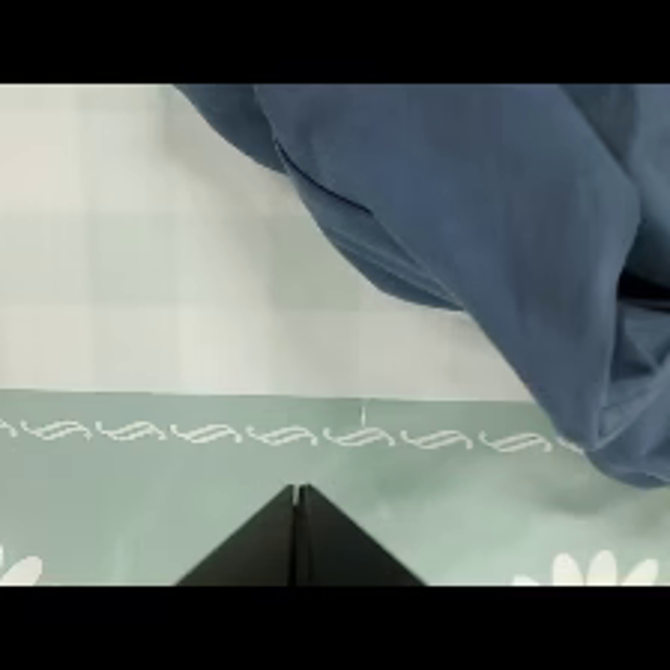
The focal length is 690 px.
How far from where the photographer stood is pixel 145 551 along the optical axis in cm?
35.0

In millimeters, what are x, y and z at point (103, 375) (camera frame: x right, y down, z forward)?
(-89, 1, 324)

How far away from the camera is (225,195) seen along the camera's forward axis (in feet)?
0.980

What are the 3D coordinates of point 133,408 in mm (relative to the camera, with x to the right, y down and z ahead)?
(-76, 17, 328)

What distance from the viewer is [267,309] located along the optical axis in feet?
1.024

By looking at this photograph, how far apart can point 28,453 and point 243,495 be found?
4.24 inches

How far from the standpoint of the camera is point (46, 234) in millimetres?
306

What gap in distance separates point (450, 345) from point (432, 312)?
0.058ft

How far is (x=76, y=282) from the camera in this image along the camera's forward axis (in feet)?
1.023

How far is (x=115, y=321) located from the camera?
1.038ft

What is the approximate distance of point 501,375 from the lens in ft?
1.040

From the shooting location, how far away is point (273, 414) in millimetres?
327

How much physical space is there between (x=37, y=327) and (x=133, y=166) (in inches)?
3.44

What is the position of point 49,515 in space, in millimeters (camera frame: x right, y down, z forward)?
(-122, 73, 347)

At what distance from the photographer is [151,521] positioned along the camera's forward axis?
0.345 meters

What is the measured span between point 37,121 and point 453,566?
28.4cm

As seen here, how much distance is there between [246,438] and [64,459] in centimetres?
9.1

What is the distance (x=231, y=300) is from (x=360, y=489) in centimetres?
11.1
